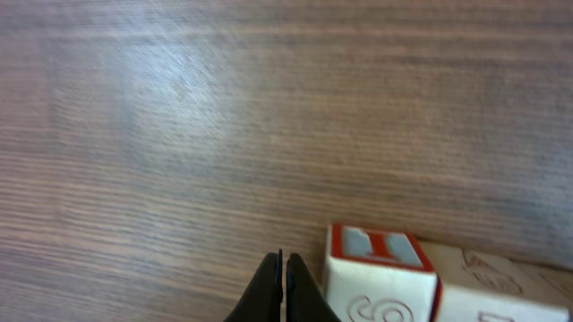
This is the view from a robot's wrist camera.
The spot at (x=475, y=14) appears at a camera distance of 4 inches.
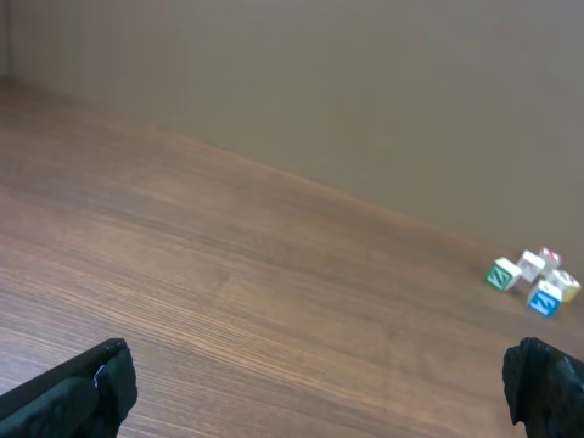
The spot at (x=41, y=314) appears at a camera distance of 12 inches.
